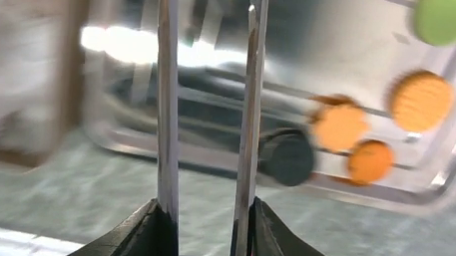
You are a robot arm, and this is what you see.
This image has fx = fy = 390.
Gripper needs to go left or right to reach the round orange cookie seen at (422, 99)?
Right
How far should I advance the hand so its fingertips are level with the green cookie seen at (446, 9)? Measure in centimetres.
18.4 cm
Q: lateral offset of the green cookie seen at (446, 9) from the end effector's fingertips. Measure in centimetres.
16.7 cm right
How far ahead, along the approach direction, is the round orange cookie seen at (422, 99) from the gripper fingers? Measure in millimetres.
158 mm
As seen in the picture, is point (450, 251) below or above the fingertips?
Below
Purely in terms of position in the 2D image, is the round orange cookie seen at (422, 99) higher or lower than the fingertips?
Higher
